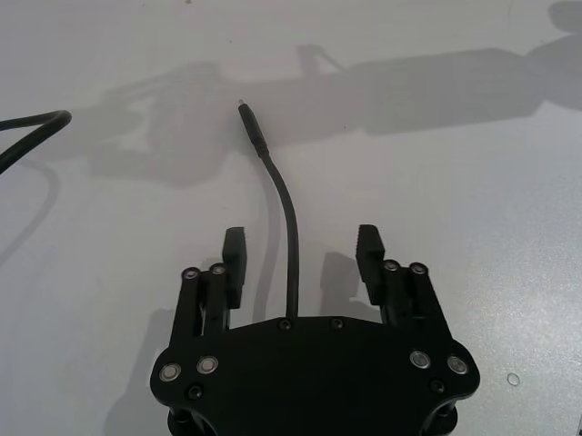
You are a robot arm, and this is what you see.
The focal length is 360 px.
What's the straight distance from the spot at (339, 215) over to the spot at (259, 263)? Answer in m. About 0.049 m.
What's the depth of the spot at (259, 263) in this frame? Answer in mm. Close to 180 mm.
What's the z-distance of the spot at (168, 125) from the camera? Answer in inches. The camera is 9.0 in from the spot at (168, 125).
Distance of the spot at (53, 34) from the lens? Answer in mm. The camera is 282 mm from the spot at (53, 34).
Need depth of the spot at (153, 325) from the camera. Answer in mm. Approximately 167 mm.
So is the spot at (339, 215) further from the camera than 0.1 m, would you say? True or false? True
